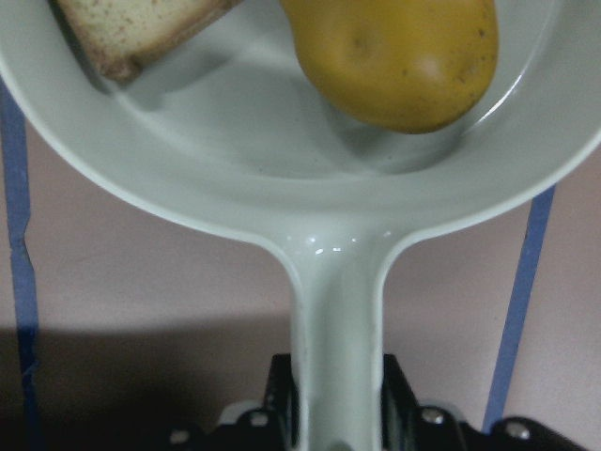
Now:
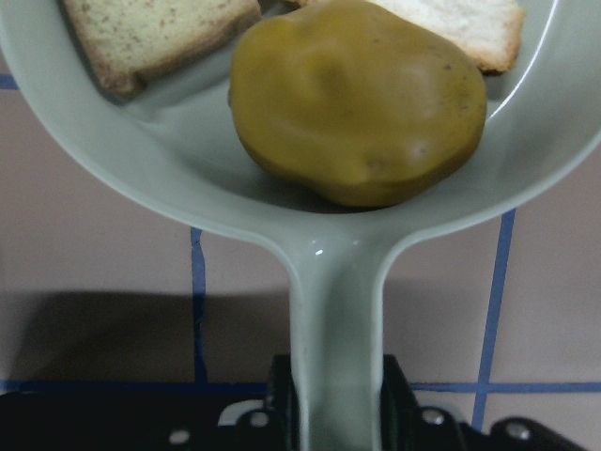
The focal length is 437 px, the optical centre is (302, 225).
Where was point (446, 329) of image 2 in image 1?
[431, 389]
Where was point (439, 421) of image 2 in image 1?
on the gripper
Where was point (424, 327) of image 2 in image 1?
hidden
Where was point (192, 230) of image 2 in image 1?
[12, 221]
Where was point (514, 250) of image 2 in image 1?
[542, 272]
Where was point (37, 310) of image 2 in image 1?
out of view
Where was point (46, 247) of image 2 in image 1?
out of view
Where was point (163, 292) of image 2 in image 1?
out of view
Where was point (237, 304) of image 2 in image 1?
[95, 345]
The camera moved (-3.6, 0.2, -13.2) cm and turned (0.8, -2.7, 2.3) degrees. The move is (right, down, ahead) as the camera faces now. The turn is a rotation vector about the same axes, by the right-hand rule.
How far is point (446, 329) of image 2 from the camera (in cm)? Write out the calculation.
Match in image 1: (431, 389)
Lens distortion: small
Without the rotation = (431, 389) rotated by (-0.8, 2.7, -2.3) degrees = (461, 393)
Disparity in y = 393 - 329 = 64 px
Pixels from centre = 393 - 225 = 168 px
Depth = (focal length * move down - pixels from centre * move ahead) / disparity = (437 * 0.2 - 168 * (-13.2)) / 64 = (87.4 - (-2217.6)) / 64 = 2305 / 64 = 36.0 cm
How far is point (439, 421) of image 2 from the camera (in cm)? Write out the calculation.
Match in image 1: it moves with the camera, so can't triangulate
Depth by eye ≈ 11.2 cm
